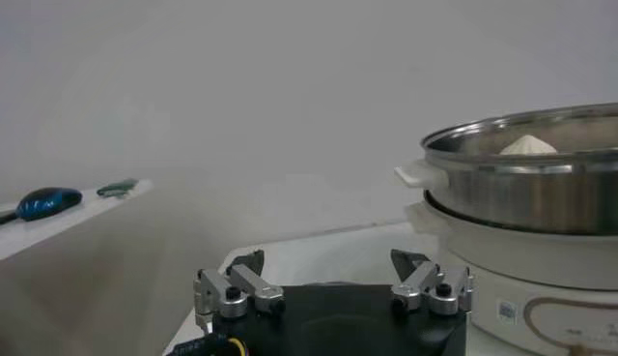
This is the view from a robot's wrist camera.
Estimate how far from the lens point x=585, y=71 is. 24.6 in.
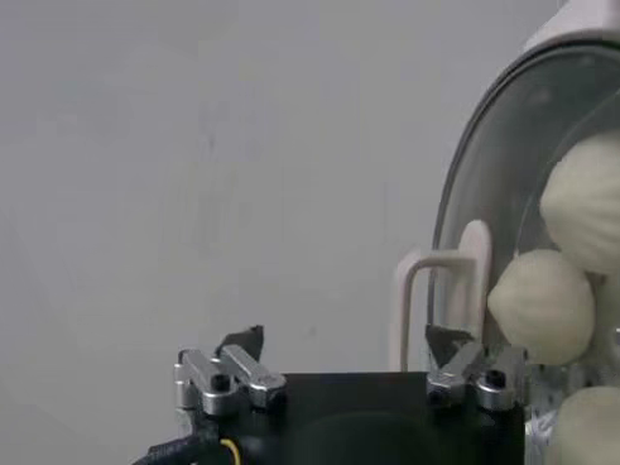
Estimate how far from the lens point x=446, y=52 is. 20.3 in.
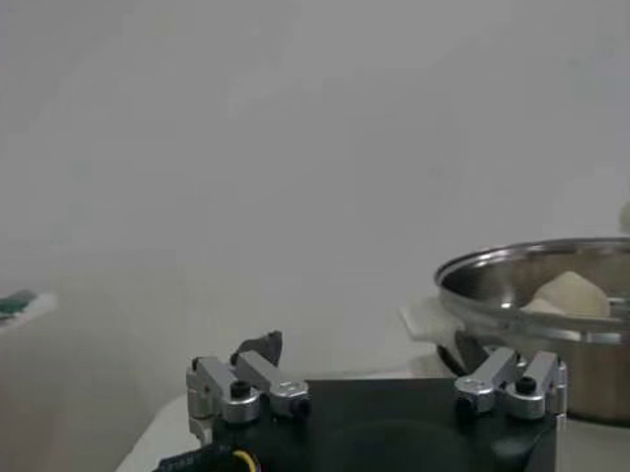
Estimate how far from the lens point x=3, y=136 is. 26.0 in.
